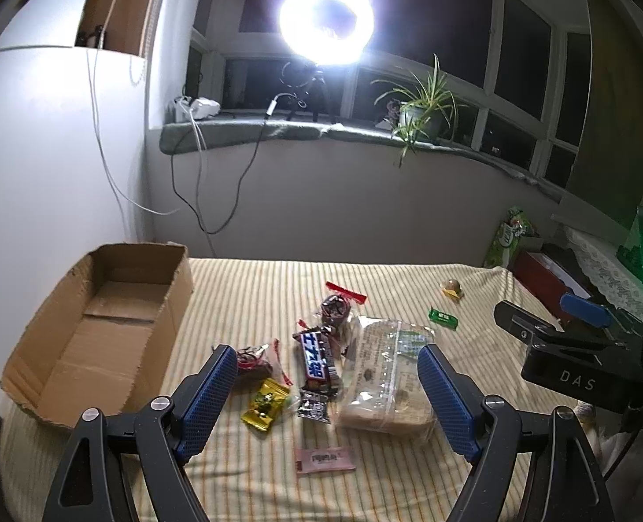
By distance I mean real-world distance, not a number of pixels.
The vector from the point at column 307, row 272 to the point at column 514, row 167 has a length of 1848 mm.
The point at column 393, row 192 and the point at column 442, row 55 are 1188 mm apart.
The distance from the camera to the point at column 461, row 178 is 749 mm.
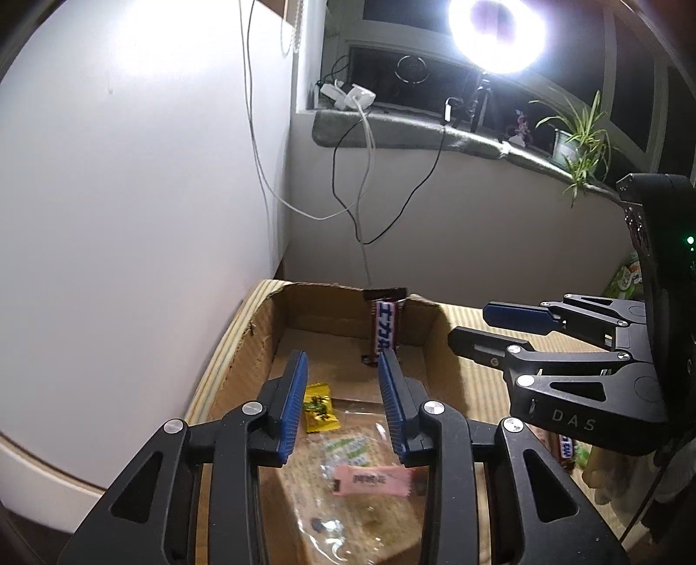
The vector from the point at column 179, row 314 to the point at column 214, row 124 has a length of 196 mm.
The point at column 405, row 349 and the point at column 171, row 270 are 244 mm apart.
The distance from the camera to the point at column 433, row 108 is 1116 mm.
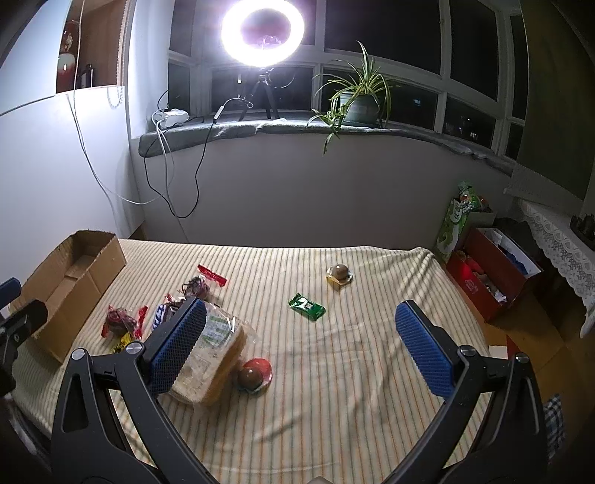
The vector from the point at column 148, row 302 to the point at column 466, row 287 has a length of 913 mm.
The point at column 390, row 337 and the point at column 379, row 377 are 63 mm apart.
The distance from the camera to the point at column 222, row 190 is 697 mm.
